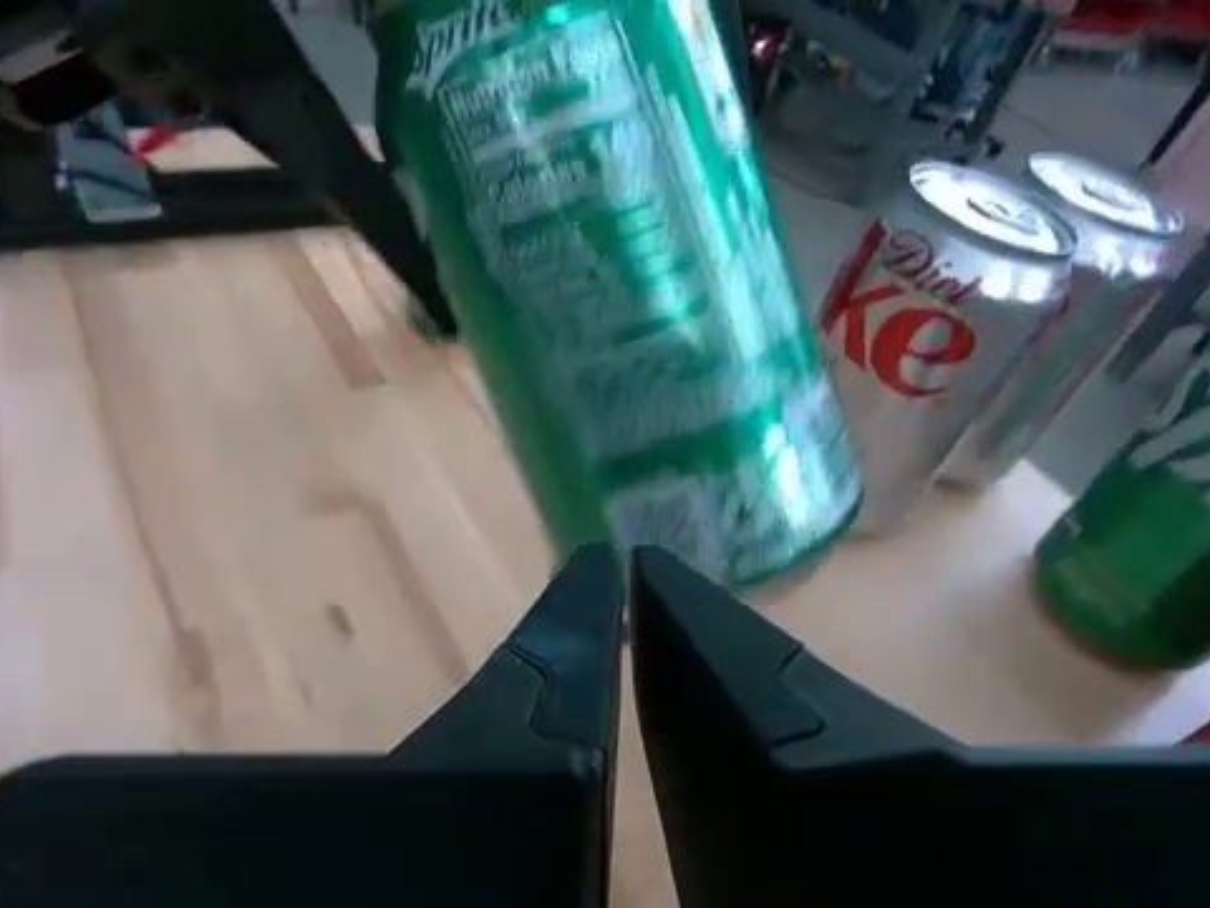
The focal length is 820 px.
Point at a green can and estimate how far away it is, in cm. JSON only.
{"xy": [558, 104], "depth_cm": 12.4}
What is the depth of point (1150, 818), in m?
0.035
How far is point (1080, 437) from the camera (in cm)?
223.8
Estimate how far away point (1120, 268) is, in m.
0.270
